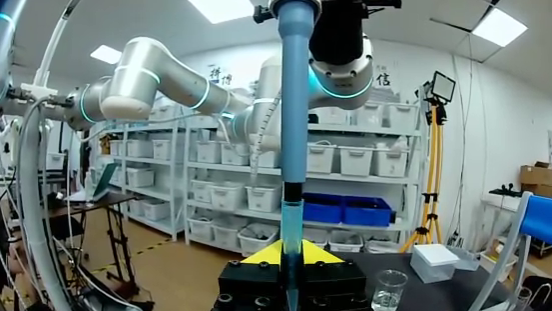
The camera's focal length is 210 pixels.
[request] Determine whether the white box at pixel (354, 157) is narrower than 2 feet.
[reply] yes
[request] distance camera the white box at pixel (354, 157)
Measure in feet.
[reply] about 5.4 feet
